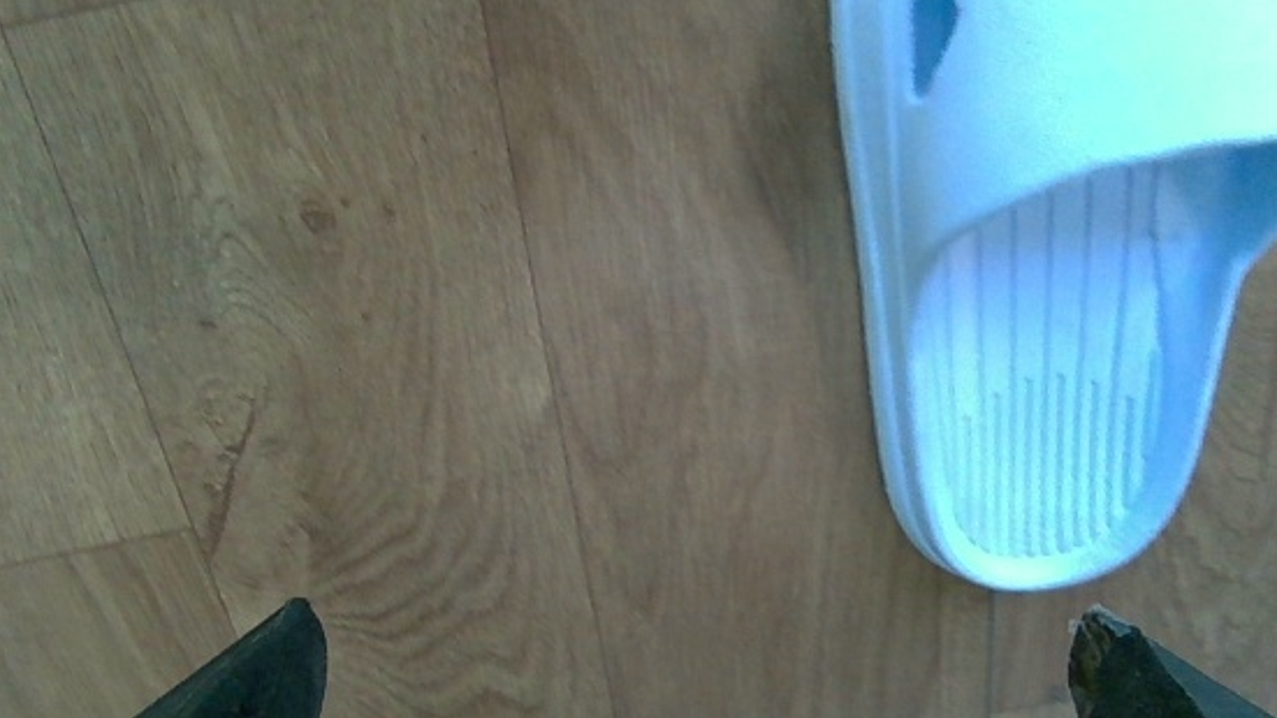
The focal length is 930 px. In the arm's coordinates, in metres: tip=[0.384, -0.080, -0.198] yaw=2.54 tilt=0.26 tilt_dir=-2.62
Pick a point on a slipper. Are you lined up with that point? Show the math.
Slipper: pixel (1097, 66)
Where the gripper would land: (571, 353)
Offset right in the picture ≈ 0.091 m
Offset up in the picture ≈ 0.069 m
Picture right, in the arm's axes = (cos(yaw), sin(yaw)) = (cos(2.54), sin(2.54)) = (-0.824, 0.566)
Picture up, in the arm's axes = (-sin(yaw), cos(yaw)) = (-0.566, -0.824)
Move = offset right · picture right + offset up · picture up = 0.091 · (-0.824, 0.566) + 0.069 · (-0.566, -0.824) = (-0.114, -0.005) m
New position = tip + move = (0.384, -0.080) + (-0.114, -0.005) = (0.270, -0.085) m
Length of the move = √((-0.114)² + (-0.005)²) = 0.114 m
Lined up (within 0.02 m)? 0.114 ≥ 0.02, so no
